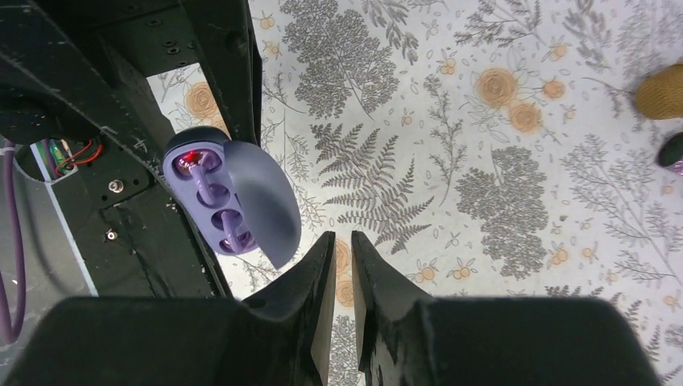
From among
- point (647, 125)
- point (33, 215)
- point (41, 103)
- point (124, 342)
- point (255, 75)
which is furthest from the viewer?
point (33, 215)

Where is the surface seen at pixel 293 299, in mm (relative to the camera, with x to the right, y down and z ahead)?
(-11, 23, 77)

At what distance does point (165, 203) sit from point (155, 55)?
249 mm

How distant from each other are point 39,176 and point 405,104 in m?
0.408

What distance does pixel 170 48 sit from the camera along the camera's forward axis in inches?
6.23

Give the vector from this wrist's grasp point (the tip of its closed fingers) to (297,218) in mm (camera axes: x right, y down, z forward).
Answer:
(-19, -9, -2)

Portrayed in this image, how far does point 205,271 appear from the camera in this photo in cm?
36.9

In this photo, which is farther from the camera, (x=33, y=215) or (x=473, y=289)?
(x=33, y=215)

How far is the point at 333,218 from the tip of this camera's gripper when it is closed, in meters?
0.209

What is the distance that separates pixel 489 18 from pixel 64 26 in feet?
1.172

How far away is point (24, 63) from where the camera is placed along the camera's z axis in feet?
0.338

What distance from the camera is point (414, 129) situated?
35.2 cm

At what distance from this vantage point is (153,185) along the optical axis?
373mm

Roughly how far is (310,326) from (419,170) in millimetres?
297

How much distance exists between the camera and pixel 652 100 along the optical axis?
0.310 m

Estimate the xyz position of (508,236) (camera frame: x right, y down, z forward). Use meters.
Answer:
(0.163, 0.039, 0.345)

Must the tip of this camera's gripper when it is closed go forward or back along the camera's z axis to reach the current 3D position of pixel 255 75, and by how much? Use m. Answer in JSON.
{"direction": "forward", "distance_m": 0.038}

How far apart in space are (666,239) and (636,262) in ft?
0.116

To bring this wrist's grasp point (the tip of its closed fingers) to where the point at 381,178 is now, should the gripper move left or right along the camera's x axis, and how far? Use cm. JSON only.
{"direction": "right", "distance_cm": 3.8}

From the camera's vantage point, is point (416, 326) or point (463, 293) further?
point (463, 293)

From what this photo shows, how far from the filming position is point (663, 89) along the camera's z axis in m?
0.302

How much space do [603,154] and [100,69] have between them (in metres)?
0.402

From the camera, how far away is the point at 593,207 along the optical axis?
1.109ft

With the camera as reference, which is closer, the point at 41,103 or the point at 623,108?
the point at 41,103

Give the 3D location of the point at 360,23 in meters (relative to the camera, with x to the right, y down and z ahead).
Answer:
(0.016, -0.178, 0.356)

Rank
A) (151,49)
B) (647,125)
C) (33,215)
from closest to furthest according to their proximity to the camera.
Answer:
1. (151,49)
2. (647,125)
3. (33,215)

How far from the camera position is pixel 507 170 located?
1.131 feet
